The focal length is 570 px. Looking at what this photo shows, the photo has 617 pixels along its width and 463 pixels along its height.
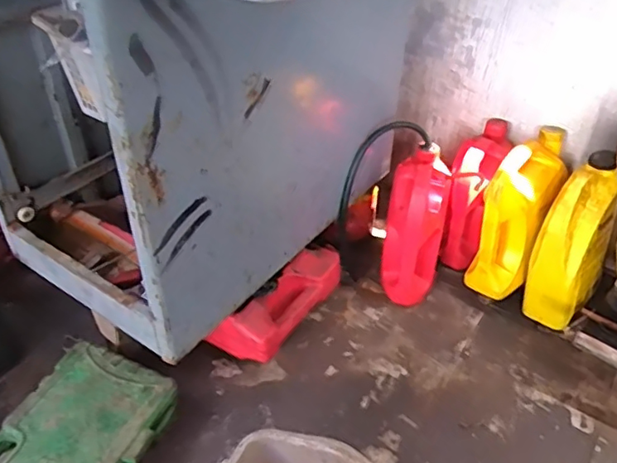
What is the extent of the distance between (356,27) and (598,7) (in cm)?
44.9

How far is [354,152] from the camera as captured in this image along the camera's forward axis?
1056 millimetres

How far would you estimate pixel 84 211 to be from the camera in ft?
3.561

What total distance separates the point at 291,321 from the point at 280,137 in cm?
38.4

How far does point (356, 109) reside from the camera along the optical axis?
99.8 cm

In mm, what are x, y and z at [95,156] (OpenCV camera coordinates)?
(-383, -135, 1035)

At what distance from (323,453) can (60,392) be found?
1.417ft

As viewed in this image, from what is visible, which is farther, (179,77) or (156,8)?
(179,77)

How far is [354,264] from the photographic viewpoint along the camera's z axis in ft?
4.104

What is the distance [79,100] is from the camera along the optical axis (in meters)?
0.911

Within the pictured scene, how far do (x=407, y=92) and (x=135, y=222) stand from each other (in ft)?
2.712

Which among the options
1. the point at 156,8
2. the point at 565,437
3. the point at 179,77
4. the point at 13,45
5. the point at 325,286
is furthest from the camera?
the point at 325,286

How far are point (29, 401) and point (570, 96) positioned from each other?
3.595 feet

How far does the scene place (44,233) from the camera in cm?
103.1

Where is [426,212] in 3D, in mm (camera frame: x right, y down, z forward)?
(220, -36, 1054)

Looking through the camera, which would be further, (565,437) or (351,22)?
(565,437)

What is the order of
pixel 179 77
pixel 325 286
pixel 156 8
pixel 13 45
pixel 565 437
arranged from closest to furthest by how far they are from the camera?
pixel 156 8
pixel 179 77
pixel 13 45
pixel 565 437
pixel 325 286

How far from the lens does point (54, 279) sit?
0.957 meters

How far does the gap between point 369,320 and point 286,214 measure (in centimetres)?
35.8

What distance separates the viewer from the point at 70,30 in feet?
2.446

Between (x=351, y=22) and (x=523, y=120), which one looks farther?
(x=523, y=120)

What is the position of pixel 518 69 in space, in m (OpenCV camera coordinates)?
(0.424, -0.328, 1.118)

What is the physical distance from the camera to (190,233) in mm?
768
